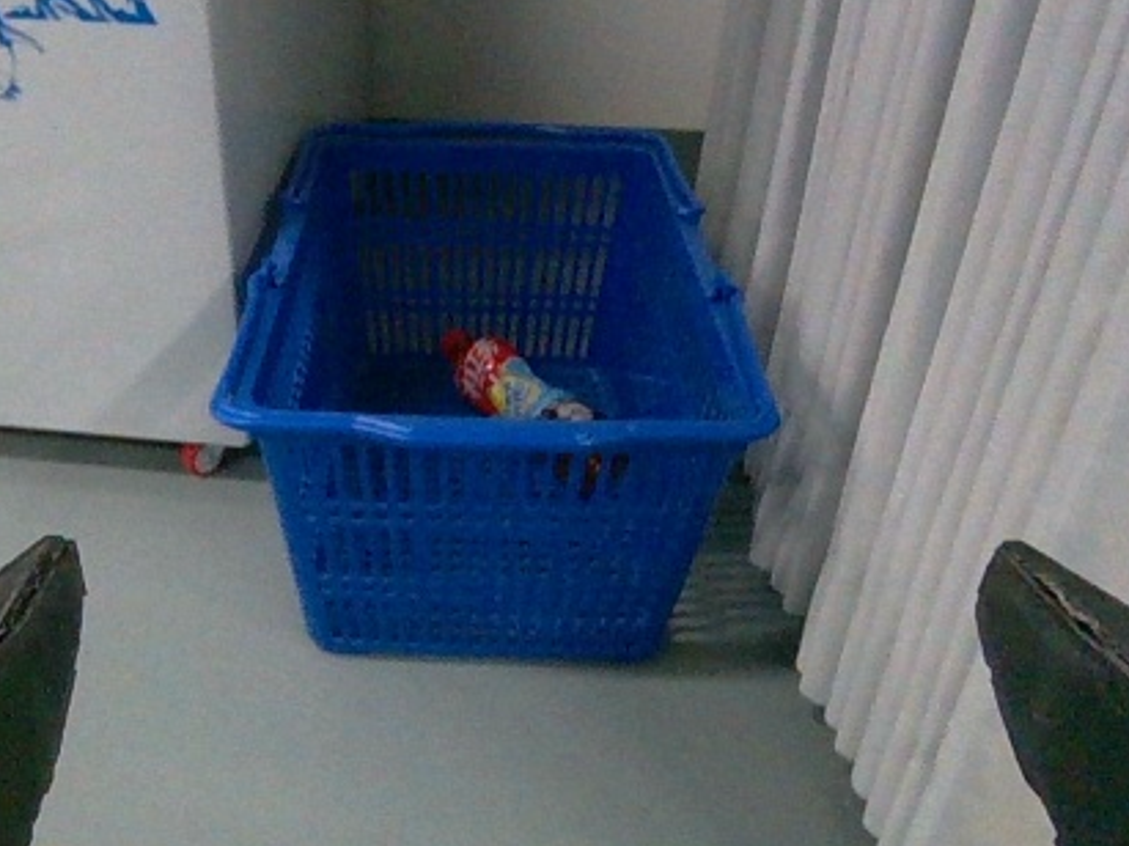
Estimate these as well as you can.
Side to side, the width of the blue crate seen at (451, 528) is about 33.7 cm.
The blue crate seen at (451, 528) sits 74.0 cm from the camera.
